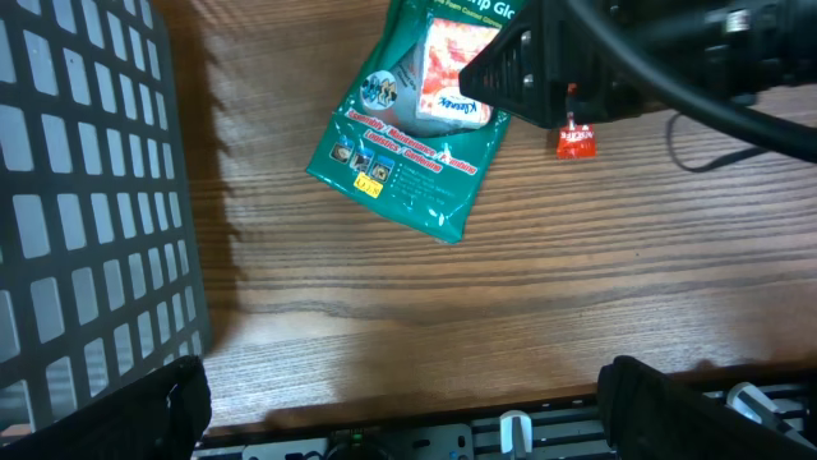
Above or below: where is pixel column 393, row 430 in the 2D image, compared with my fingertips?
below
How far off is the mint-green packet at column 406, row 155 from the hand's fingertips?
~25.6 cm
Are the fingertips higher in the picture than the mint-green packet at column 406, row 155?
no
